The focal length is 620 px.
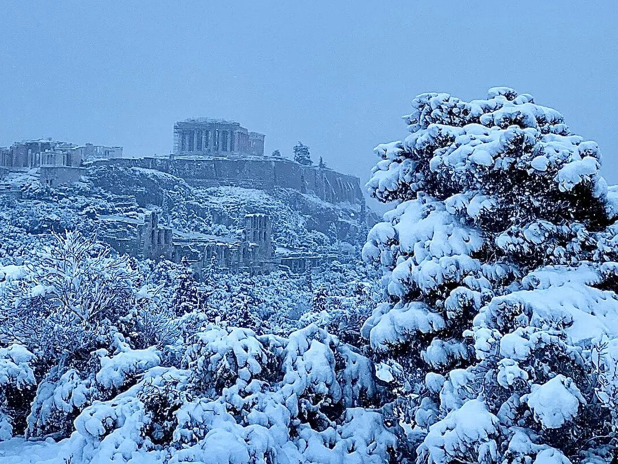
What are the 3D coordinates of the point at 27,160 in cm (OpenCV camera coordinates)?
(-2730, -688, 5706)

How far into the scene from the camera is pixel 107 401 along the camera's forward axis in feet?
27.2

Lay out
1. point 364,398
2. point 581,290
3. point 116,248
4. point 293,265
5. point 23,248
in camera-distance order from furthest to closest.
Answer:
point 293,265 > point 116,248 > point 23,248 > point 364,398 > point 581,290

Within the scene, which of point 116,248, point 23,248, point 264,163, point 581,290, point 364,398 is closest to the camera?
point 581,290

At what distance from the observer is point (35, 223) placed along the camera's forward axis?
124ft

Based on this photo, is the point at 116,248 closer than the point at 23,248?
No

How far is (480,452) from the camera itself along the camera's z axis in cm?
622

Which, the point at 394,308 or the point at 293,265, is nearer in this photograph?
the point at 394,308

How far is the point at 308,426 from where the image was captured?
747 cm

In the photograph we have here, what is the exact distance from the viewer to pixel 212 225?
182ft

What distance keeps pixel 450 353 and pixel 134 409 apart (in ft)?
12.1

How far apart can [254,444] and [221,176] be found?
62599 millimetres

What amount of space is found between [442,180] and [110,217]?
43496 mm

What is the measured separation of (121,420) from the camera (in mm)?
7236

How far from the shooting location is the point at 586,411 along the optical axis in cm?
634

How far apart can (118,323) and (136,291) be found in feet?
7.60

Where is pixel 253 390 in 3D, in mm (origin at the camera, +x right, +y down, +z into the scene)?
(-702, 1909, 7710)

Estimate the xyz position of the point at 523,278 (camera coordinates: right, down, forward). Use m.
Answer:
(2.38, 0.50, 7.48)

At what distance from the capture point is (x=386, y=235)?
805cm

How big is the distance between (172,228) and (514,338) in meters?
44.4

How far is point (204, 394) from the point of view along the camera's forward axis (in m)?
7.82

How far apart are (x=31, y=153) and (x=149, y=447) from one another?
2245 inches

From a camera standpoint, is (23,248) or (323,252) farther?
(323,252)
